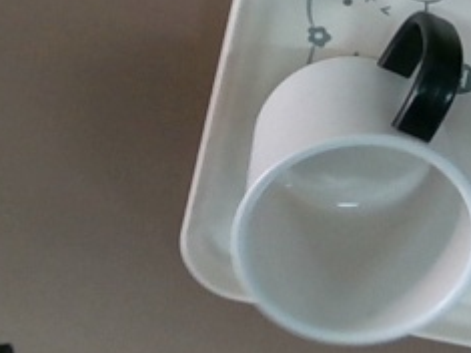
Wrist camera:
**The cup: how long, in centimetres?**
Approximately 12.0 cm

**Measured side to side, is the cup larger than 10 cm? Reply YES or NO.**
NO

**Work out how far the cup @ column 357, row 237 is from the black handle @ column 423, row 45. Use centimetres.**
Approximately 12.1 cm

